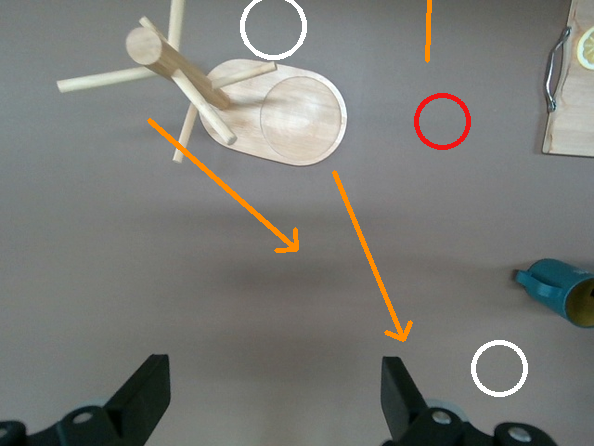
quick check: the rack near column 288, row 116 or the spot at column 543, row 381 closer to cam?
The rack near column 288, row 116, by the look of it.
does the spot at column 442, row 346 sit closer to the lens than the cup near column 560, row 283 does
no
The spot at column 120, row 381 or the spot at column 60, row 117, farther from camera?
That would be the spot at column 120, row 381.
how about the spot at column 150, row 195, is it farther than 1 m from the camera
no
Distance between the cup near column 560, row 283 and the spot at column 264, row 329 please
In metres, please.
About 0.461 m apart.
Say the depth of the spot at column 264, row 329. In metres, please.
Its depth is about 0.604 m.
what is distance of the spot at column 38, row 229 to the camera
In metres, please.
It's about 0.558 m away.
